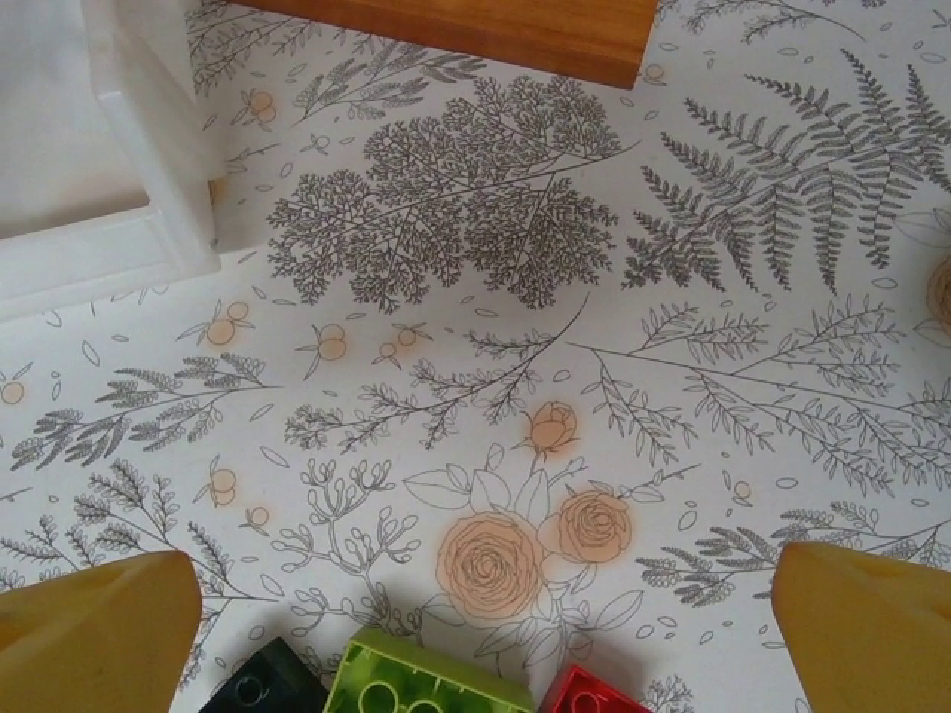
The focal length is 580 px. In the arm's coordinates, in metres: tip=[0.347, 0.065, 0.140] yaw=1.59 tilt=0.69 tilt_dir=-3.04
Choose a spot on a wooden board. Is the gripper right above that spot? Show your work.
Wooden board: pixel (592, 40)
Where the gripper would land: (508, 536)
Offset right in the image ≈ 0.042 m
Offset up in the image ≈ 0.196 m
Image right, in the arm's axes = (cos(yaw), sin(yaw)) = (cos(1.59), sin(1.59)) = (-0.019, 1.000)
Image up, in the arm's axes = (-sin(yaw), cos(yaw)) = (-1.000, -0.019)
Move = offset right * image right + offset up * image up = 0.042 * (-0.019, 1.000) + 0.196 * (-1.000, -0.019) = (-0.197, 0.038) m
Target = tip + move = (0.347, 0.065) + (-0.197, 0.038) = (0.150, 0.103) m
Length of the move = sqrt((-0.197)^2 + 0.038^2) = 0.201 m
Lined up (within 0.02 m)? 0.201 >= 0.02, so no
